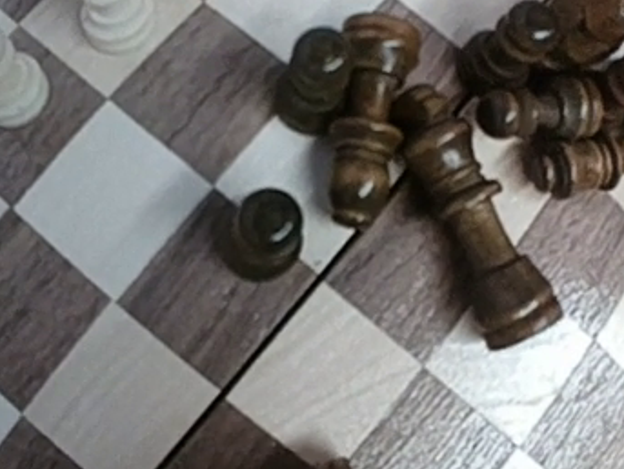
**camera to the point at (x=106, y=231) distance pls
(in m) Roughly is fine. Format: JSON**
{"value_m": 0.12}

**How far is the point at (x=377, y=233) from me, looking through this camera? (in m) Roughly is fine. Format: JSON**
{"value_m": 0.13}

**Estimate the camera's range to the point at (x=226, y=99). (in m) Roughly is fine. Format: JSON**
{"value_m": 0.13}

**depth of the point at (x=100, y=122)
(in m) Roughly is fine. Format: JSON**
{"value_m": 0.12}

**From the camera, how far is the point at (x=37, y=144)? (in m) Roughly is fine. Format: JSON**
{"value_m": 0.12}

